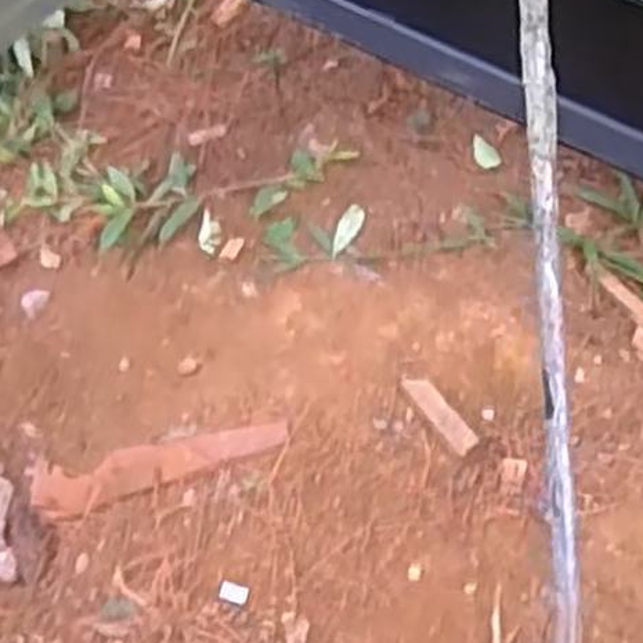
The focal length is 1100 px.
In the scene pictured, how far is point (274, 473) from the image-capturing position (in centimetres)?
83.6

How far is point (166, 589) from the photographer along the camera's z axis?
0.812 m

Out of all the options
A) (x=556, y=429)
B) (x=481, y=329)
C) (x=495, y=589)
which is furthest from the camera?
(x=481, y=329)

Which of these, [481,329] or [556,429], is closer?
[556,429]

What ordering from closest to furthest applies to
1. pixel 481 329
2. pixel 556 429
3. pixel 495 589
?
pixel 556 429
pixel 495 589
pixel 481 329

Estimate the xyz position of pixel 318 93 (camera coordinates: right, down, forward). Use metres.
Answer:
(-0.003, -0.225, 1.064)

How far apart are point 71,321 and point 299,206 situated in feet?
0.735

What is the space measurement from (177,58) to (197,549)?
1.822 ft

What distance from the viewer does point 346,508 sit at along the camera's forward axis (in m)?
0.817

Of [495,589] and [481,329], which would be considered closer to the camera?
[495,589]

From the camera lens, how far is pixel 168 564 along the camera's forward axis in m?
0.821

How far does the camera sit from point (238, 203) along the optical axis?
0.995m

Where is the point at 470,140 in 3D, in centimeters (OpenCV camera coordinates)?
(13.7, -16.6, 99.5)

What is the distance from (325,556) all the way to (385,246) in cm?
27.0

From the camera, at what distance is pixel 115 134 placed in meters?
1.089

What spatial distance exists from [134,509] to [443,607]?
241mm

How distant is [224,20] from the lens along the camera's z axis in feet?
3.934

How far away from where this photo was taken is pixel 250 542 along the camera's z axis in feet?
2.677

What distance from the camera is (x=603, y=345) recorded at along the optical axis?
2.858ft

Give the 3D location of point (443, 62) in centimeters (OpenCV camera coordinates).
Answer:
(9.6, -20.2, 84.2)

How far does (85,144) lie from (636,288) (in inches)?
21.65

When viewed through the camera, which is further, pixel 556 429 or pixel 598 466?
pixel 598 466

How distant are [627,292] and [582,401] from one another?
4.12 inches
